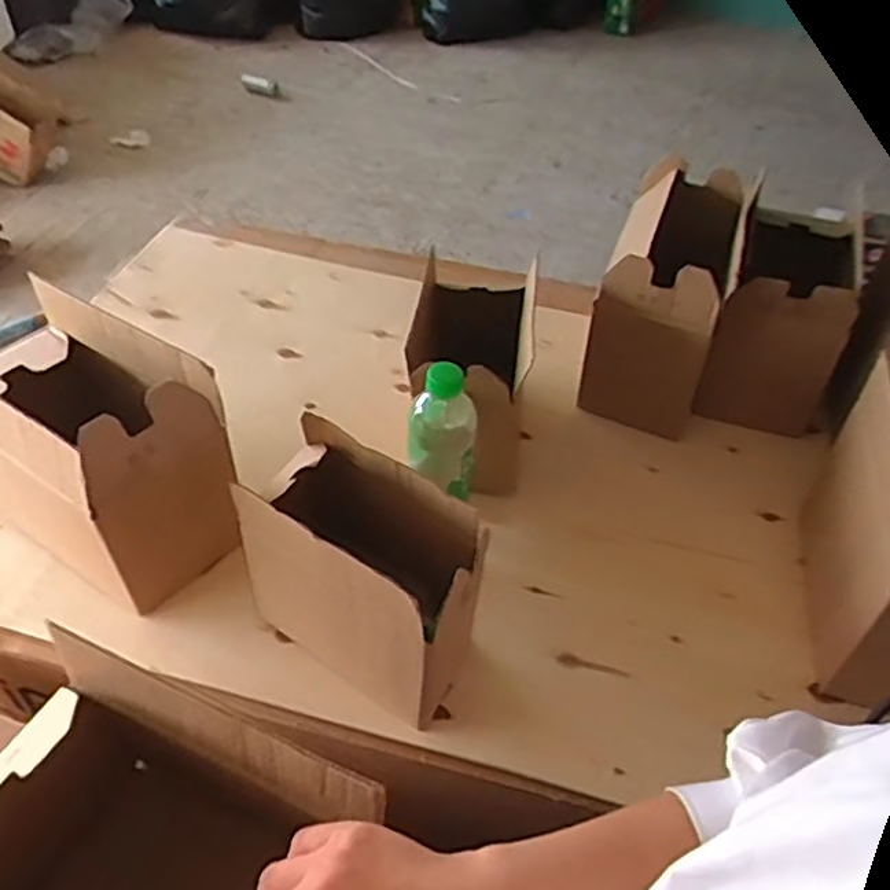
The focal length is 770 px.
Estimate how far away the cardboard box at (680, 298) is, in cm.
92.9
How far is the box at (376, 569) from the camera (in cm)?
66.2
